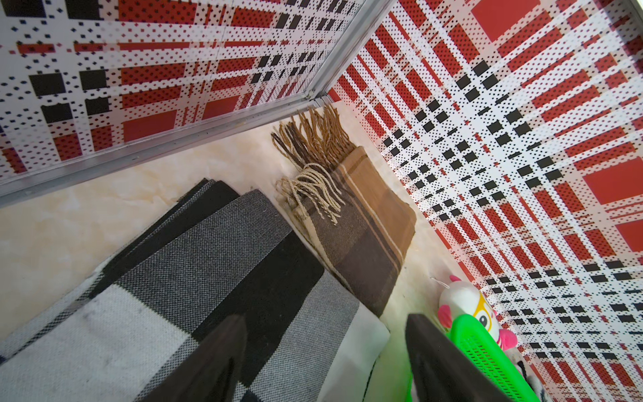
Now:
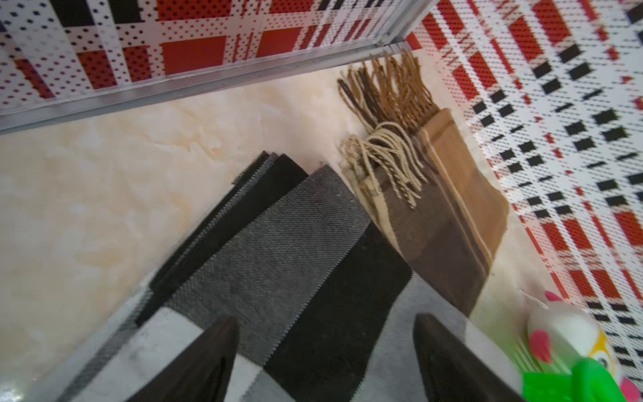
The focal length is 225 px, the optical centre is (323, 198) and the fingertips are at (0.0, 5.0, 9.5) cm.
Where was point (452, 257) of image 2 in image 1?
[370, 258]
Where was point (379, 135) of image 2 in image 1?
[305, 174]
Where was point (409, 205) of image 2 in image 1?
[332, 223]
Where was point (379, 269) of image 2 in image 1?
[295, 267]
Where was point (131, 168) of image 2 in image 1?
[105, 221]
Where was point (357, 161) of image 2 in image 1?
[289, 195]
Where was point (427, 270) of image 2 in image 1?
[348, 270]
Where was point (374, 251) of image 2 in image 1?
[292, 253]
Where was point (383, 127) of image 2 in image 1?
[308, 167]
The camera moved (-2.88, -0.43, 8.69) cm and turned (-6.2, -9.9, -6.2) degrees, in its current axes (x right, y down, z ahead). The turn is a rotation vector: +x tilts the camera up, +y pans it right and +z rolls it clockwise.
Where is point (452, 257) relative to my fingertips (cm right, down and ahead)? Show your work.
Same point in image 1: (370, 258)
Lens distortion: small
Corrected for the turn = (370, 258) rotated by (6.2, 9.9, 6.2) degrees = (405, 242)
Disparity in x = 405 − 452 = -47 px
Pixels from centre = 405 − 323 = 82 px
Depth = (focal length × move right − pixels from centre × move ahead) / disparity = (225 × (-2.88) − 82 × 8.69) / (-47) = (-648 − 712.58) / (-47) = -1360.58 / (-47) = 28.9 cm
Right of the camera ≈ 16.6 cm
Down from the camera ≈ 7.1 cm
Offset = (right, down, depth) − fingertips = (16.6, 7.1, 28.9) − (0.0, 5.0, 9.5) = (16.6, 2.1, 19.4) cm
Between the fingers? no
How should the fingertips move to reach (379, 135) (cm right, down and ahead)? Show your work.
Same point in image 1: (305, 174)
Lens distortion: small
Corrected for the turn = (305, 174) rotated by (6.2, 9.9, 6.2) degrees = (348, 149)
Disparity in x = 348 − 379 = -31 px
Pixels from centre = 348 − 323 = 25 px
Depth = (focal length × move right − pixels from centre × move ahead) / disparity = (225 × (-2.88) − 25 × 8.69) / (-31) = (-648 − 217.25) / (-31) = -865.25 / (-31) = 27.9 cm
Right of the camera ≈ 7.0 cm
Down from the camera ≈ -7.3 cm
Offset = (right, down, depth) − fingertips = (7.0, -7.3, 27.9) − (0.0, 5.0, 9.5) = (7.0, -12.3, 18.4) cm
Between the fingers? no
